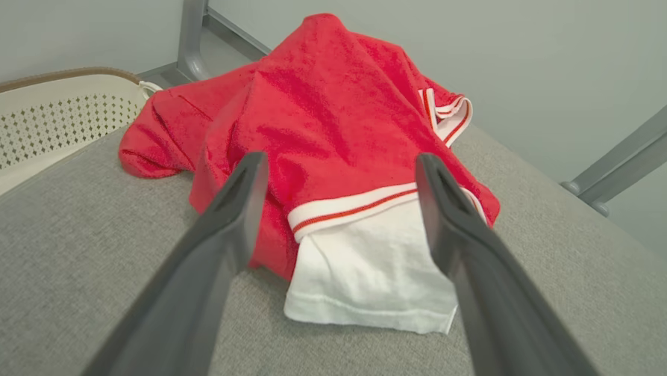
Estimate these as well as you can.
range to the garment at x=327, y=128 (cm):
24.0
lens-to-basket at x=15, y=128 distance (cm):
49.3
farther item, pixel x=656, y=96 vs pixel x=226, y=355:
pixel x=656, y=96
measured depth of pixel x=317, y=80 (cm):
23.6
